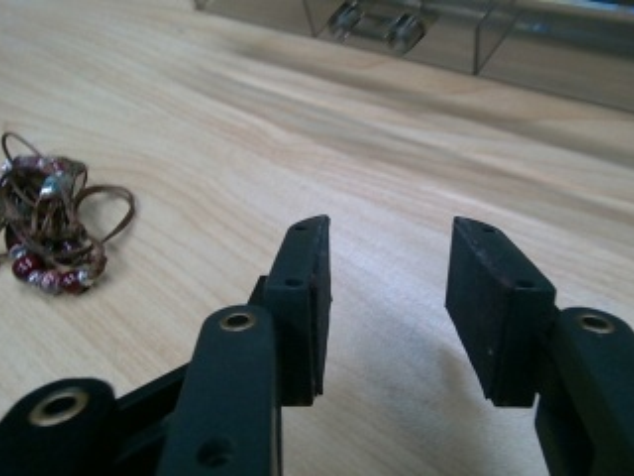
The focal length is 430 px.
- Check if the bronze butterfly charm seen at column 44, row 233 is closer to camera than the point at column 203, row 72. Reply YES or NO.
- YES
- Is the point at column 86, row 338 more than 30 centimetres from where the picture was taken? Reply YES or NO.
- NO
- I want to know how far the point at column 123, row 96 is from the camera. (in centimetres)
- ~23.2 centimetres
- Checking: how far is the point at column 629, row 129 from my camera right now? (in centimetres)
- ~15.2 centimetres
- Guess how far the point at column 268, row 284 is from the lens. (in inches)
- ~2.9 inches
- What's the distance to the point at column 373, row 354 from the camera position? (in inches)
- ~4.7 inches
